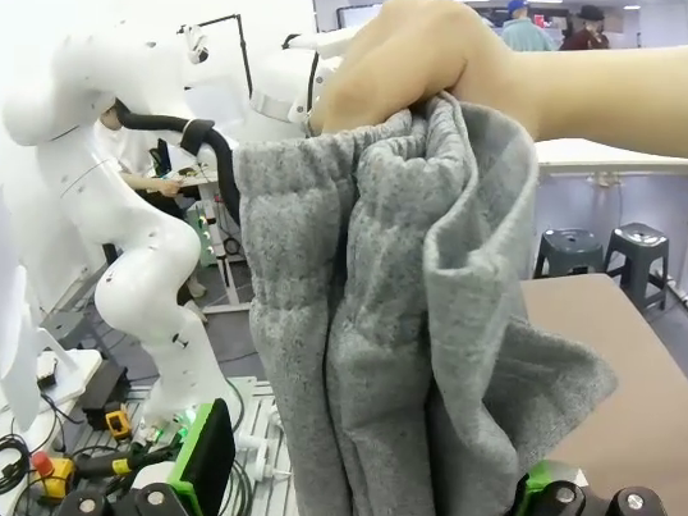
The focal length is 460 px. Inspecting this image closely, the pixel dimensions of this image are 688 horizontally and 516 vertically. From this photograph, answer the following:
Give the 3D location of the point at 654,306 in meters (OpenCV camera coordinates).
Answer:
(1.564, 0.227, 1.970)

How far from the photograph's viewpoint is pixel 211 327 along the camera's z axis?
2.58m

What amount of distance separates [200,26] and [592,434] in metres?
2.51

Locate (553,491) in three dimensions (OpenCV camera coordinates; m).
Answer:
(0.048, 0.054, 0.091)

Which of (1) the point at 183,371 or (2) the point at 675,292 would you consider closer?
(1) the point at 183,371

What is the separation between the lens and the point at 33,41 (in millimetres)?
2499

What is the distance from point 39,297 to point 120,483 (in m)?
2.56

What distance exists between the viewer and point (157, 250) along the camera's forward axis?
696 millimetres

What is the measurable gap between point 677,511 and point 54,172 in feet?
3.31

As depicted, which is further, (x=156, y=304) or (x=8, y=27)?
(x=8, y=27)

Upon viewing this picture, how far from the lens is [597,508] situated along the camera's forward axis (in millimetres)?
85

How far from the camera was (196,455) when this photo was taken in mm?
110

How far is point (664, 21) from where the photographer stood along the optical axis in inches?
202.15

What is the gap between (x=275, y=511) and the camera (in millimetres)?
661

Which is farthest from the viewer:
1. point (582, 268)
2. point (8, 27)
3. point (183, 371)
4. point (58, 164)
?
point (8, 27)

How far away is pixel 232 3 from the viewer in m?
3.50

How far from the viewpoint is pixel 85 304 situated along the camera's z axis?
2.97 m

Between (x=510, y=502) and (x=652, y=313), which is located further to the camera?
(x=652, y=313)

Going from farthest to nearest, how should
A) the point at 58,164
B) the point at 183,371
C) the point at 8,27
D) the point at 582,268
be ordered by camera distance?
1. the point at 8,27
2. the point at 582,268
3. the point at 183,371
4. the point at 58,164

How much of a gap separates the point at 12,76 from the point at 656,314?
4.05 meters

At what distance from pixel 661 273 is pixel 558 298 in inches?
62.46

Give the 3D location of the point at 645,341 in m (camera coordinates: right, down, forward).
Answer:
(0.512, 0.136, 0.665)

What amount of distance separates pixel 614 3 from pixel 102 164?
23.672 feet
